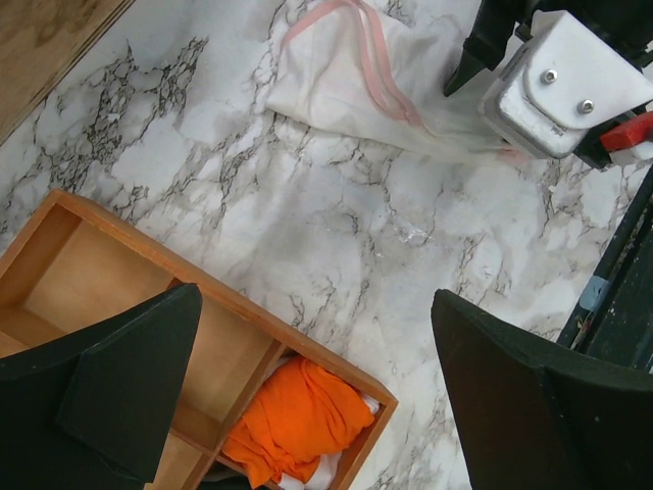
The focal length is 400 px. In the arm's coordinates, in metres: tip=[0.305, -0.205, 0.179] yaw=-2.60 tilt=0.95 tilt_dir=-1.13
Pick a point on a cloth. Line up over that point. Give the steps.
Cloth: pixel (304, 415)
Spot straight below the gripper: (293, 289)
Offset right in the image ≈ 0.006 m
Offset up in the image ≈ -0.082 m
Image right, in the arm's axes = (cos(yaw), sin(yaw)) = (cos(-2.60), sin(-2.60)) = (-0.857, -0.516)
Image up, in the arm's axes = (-sin(yaw), cos(yaw)) = (0.516, -0.857)
Move = offset right × image right + offset up × image up = 0.006 × (-0.857, -0.516) + (-0.082) × (0.516, -0.857) = (-0.047, 0.067) m
Target = tip + move = (0.305, -0.205) + (-0.047, 0.067) = (0.258, -0.138) m
Distance to move = √((-0.047)² + 0.067²) = 0.082 m
Lined up before the move (within 0.02 m)? 0.082 ≥ 0.02, so no
